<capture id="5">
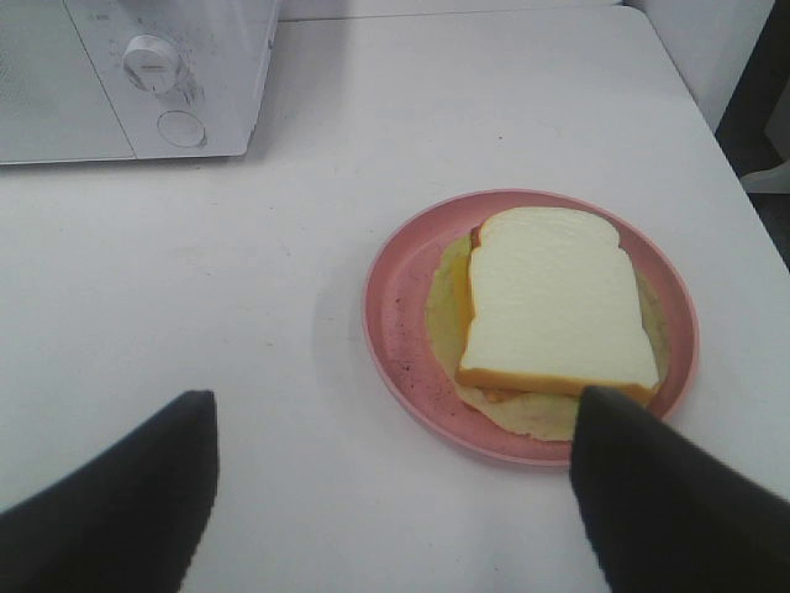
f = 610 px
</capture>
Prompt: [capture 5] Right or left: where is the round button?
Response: Left

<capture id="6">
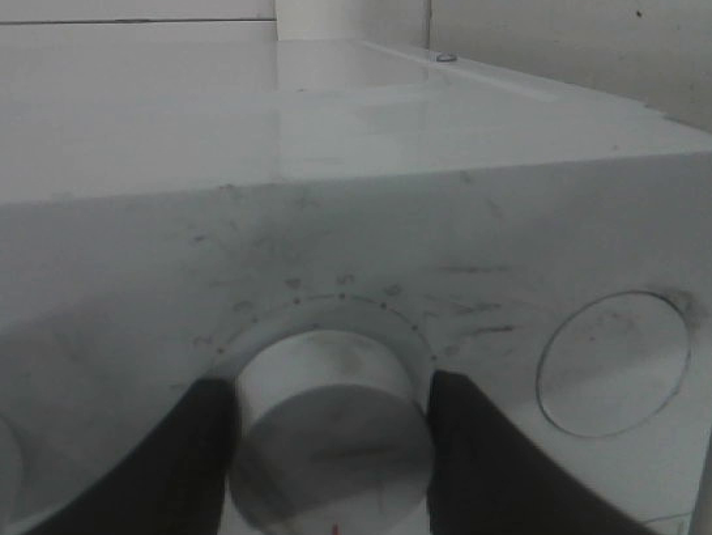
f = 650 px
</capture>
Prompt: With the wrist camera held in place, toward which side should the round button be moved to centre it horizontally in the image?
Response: Left

